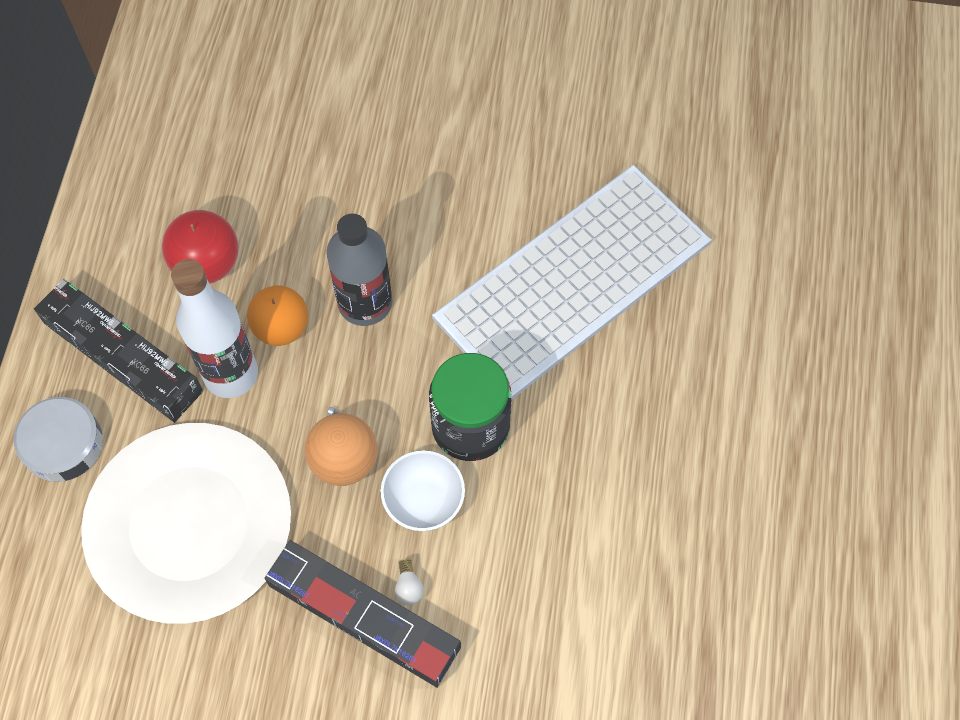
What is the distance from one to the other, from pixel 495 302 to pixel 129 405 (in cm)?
41.0

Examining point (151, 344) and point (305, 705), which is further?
point (151, 344)

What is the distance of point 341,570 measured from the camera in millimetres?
1293

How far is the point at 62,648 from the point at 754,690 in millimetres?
685

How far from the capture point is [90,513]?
4.394 ft

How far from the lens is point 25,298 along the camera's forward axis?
1454 mm

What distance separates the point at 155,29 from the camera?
1.604 meters

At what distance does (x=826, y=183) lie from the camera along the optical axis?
4.977 feet

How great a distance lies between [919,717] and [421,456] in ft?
1.818

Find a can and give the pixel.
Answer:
(58, 439)

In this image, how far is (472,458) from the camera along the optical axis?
1.364m

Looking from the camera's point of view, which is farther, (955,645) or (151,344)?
(151,344)

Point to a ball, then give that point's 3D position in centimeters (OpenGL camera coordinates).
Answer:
[341, 449], at (-13.8, -8.9, -130.6)

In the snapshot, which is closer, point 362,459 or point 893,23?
point 362,459

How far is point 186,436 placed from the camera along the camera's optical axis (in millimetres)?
1375

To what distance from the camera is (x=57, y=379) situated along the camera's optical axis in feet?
4.641

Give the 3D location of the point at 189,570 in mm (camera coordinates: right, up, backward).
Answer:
(-295, -213, -1325)

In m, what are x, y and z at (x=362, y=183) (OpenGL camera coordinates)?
(-0.136, 0.205, -1.516)

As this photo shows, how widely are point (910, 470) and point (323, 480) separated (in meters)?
0.614
